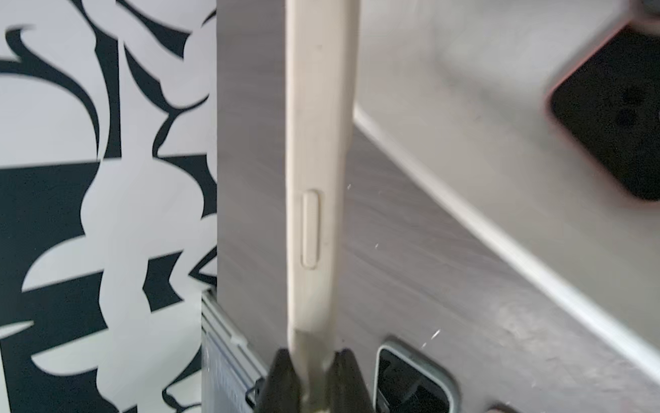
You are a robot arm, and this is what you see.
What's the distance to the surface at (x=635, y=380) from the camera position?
7.7 in

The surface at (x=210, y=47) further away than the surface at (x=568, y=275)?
Yes

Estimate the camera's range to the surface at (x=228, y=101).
20.3 in

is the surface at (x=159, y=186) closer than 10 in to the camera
No

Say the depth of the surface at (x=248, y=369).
22.7 in

